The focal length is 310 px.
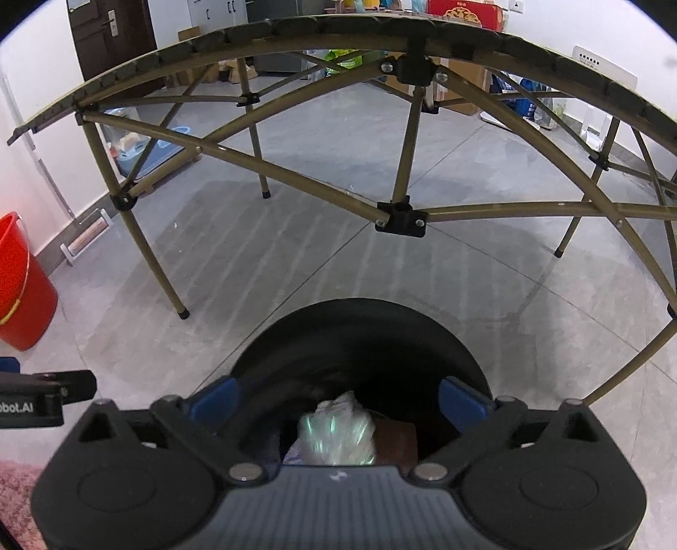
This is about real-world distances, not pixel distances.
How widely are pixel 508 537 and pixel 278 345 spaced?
25.9cm

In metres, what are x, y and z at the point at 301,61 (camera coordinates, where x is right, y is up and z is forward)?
(-0.272, 1.660, 1.653)

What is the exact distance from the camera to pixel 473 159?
98.5cm

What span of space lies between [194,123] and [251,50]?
5.219 feet

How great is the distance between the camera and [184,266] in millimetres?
700

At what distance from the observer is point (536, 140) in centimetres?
17.4

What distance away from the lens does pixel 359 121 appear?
1.19 meters

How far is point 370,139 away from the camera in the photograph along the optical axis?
1065mm

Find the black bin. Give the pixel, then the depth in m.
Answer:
[360, 346], 0.328 m

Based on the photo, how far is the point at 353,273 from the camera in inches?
26.18

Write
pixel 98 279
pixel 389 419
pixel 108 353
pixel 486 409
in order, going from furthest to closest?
pixel 98 279 → pixel 108 353 → pixel 389 419 → pixel 486 409

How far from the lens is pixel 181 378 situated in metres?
0.53

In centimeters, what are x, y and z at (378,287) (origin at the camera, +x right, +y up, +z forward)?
(7.6, 3.8, 64.0)

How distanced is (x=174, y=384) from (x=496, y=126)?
165.0 centimetres

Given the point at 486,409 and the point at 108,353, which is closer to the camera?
the point at 486,409

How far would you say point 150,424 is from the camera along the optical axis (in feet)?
0.24

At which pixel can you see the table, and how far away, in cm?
(397, 211), 28.2 cm

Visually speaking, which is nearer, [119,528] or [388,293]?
[119,528]

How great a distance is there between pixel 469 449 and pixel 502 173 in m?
1.14
